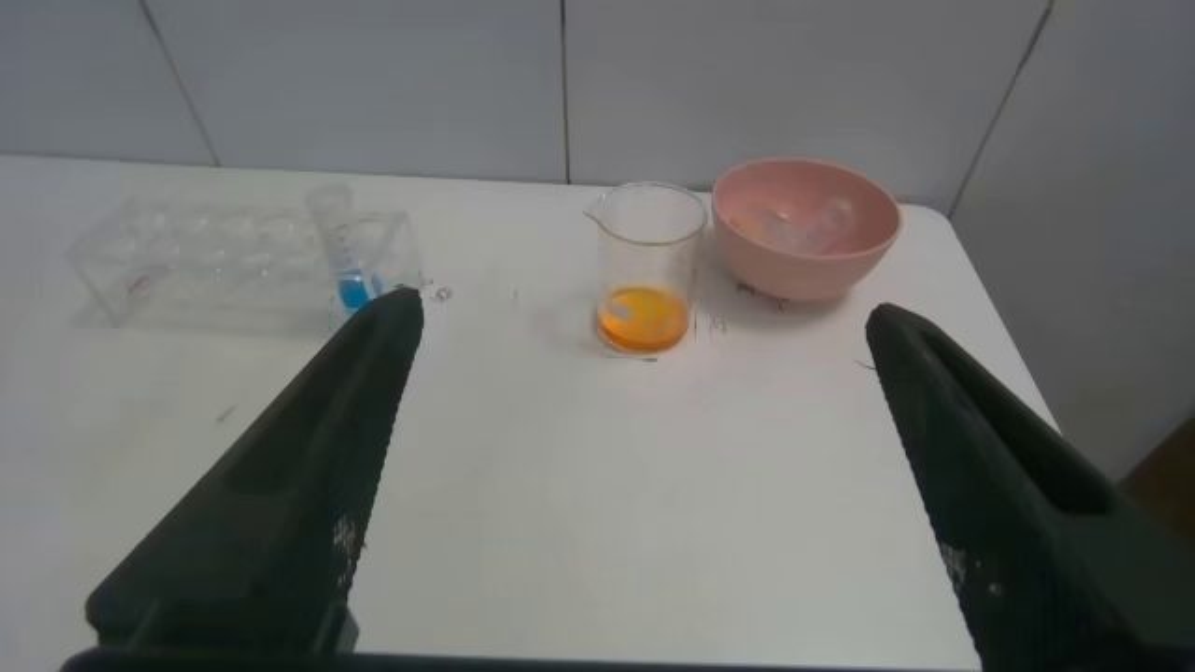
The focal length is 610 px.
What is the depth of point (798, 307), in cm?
50.8
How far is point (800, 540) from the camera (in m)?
0.359
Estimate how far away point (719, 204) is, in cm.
51.0
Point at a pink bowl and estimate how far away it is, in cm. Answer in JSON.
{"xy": [787, 185], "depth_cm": 54.8}
